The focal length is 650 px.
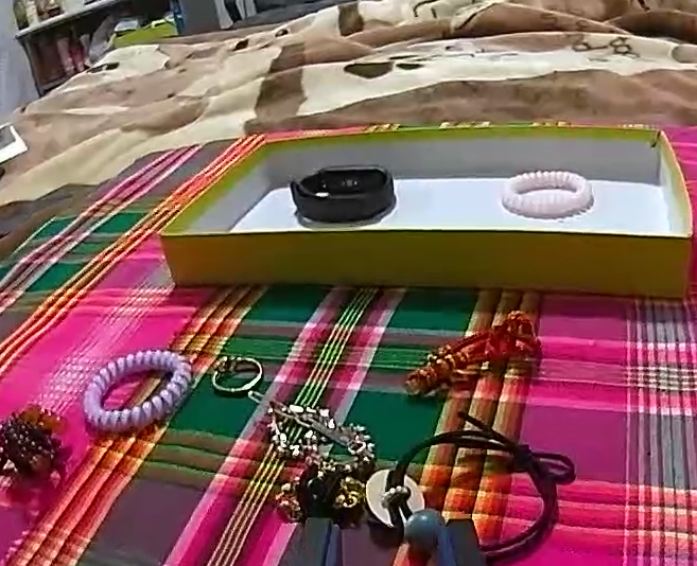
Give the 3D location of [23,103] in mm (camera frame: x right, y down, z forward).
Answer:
(-1309, -765, 2354)

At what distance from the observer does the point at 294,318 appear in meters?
0.32

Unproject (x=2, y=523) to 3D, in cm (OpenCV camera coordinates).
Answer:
(-14.6, 9.4, 23.1)

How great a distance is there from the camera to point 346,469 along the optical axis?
22.1 cm

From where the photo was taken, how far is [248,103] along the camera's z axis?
952 mm

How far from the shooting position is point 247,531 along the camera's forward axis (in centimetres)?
21.0

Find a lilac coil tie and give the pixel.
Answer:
[138,389]

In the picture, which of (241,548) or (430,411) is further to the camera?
(430,411)

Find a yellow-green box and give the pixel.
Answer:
(420, 260)

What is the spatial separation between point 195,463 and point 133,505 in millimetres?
30

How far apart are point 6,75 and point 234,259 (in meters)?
2.44

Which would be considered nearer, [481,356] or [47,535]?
[47,535]

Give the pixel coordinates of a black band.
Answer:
(343, 193)

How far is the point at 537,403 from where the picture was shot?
0.24 m

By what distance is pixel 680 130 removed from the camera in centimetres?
46.7

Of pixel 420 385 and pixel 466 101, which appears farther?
pixel 466 101

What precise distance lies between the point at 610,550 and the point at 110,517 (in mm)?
179

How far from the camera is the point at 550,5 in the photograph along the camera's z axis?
1238mm

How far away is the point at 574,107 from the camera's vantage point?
2.427ft

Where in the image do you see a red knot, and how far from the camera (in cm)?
(478, 350), 26.4 cm

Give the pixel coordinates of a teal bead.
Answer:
[424, 529]

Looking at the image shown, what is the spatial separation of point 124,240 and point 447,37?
91.5 cm

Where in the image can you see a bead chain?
(319, 445)
